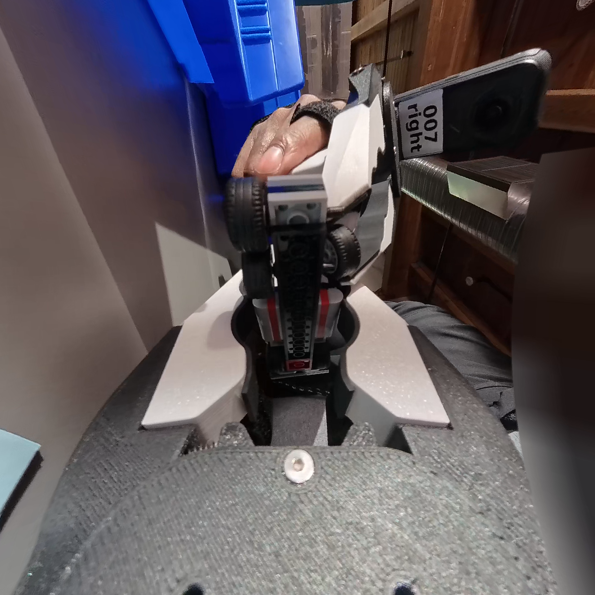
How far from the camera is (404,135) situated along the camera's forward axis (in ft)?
0.638

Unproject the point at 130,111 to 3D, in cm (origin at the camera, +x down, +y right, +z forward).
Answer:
(-8.8, -7.9, 11.8)

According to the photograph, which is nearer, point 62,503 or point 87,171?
point 62,503

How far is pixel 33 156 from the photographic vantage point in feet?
0.216

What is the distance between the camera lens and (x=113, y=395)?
6.8 centimetres

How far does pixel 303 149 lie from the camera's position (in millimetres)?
129

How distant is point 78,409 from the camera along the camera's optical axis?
68 millimetres

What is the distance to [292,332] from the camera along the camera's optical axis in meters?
0.111

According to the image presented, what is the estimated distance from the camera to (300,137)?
0.423ft

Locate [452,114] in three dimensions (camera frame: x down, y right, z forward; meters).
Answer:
(-0.124, 0.105, 0.169)

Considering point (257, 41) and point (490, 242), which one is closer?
point (257, 41)

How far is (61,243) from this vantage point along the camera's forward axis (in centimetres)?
7.0

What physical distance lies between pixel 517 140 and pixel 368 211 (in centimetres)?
10.9

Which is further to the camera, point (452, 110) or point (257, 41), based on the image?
point (257, 41)

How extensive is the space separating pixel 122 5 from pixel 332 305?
18.3cm

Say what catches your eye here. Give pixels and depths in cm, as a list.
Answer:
- toy car (297, 289): 9.2 cm
- bin (254, 58): 22.1 cm

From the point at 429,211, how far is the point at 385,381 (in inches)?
175.86

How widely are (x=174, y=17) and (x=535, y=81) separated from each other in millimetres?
220
